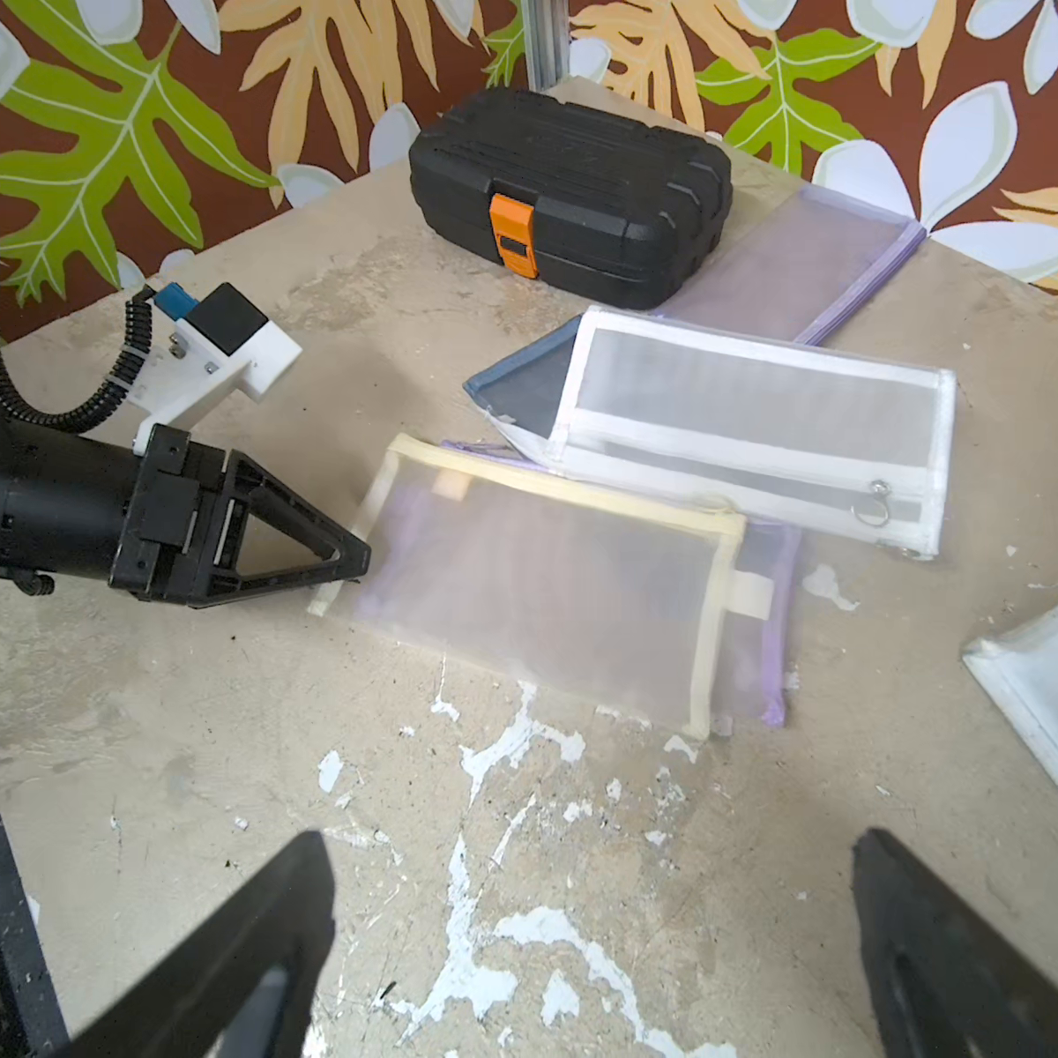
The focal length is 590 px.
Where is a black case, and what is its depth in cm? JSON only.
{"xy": [625, 185], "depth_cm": 42.9}
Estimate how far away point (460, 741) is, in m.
0.292
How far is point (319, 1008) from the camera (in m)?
0.239
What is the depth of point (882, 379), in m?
0.341
